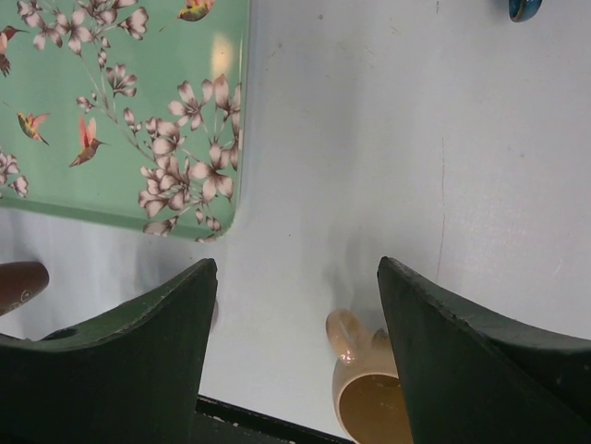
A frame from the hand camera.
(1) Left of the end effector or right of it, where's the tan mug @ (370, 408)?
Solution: Right
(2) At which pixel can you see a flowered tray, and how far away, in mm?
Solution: (92, 92), 418mm
